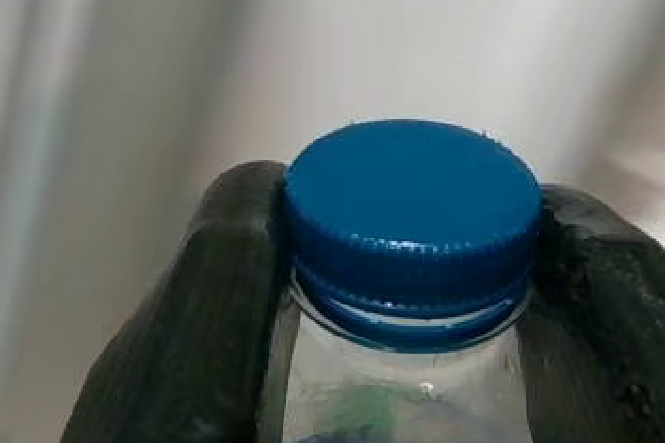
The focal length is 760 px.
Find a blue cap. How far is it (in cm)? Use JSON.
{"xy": [411, 213], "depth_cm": 7.9}
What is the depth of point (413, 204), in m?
0.08
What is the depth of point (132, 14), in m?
0.23
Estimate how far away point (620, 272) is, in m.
0.07
